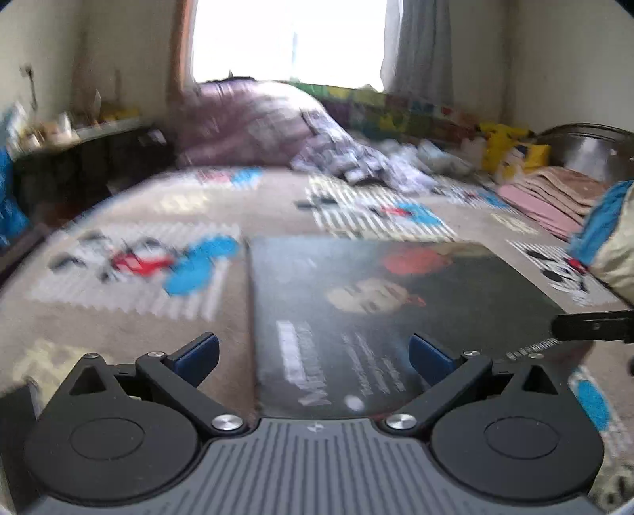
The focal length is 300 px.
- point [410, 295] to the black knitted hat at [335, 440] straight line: black knitted hat not visible
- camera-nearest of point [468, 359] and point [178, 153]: point [468, 359]
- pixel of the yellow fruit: not in this picture
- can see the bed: true
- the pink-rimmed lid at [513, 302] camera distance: not in the image
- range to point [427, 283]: 22.5cm
